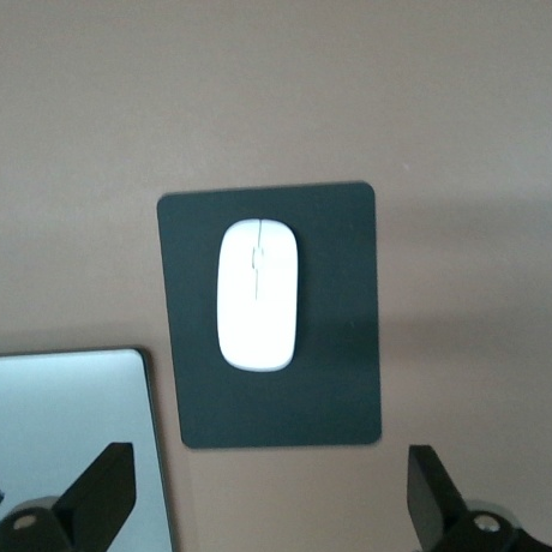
Compute the distance from the fingertips to the white mouse at 257,252. Answer in cm. Just the number.
Answer: 19.5
